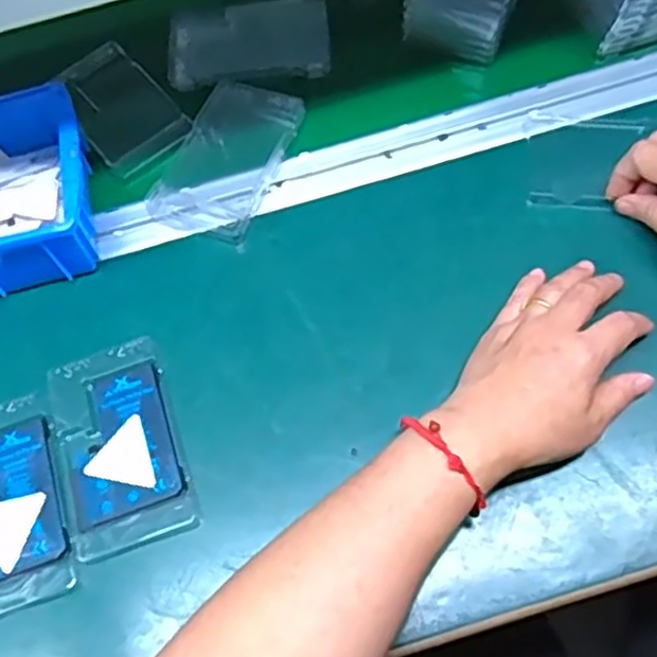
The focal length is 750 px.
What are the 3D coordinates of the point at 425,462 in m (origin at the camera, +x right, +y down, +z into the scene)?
(0.051, 0.071, 0.404)

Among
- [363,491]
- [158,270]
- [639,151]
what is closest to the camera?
[363,491]

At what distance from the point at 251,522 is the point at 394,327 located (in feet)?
0.500

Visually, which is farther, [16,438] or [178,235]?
[178,235]

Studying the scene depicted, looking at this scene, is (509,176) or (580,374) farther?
(509,176)

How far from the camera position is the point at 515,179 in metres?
0.530

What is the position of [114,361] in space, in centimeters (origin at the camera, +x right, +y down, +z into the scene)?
(-14.0, 2.2, 49.2)

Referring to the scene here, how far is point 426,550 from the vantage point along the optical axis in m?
0.394

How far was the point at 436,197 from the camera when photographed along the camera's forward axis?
530mm

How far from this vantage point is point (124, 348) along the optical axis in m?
0.495

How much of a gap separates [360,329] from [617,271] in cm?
17.1

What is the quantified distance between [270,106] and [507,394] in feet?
0.953

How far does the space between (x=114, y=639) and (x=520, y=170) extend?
39.9 centimetres

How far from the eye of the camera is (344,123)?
0.594 metres

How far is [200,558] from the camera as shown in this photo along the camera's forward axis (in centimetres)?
44.8

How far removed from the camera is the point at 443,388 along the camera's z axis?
1.583 ft

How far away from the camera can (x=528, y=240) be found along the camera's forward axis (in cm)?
51.2

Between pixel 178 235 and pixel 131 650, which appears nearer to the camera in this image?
pixel 131 650

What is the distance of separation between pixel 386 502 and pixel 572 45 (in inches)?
14.93

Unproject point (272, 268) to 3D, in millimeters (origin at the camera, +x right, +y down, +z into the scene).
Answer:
(-38, -41, 517)

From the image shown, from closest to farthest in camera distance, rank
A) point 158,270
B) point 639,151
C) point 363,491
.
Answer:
1. point 363,491
2. point 639,151
3. point 158,270

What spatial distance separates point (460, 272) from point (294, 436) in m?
0.157

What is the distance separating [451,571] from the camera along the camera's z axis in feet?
1.428
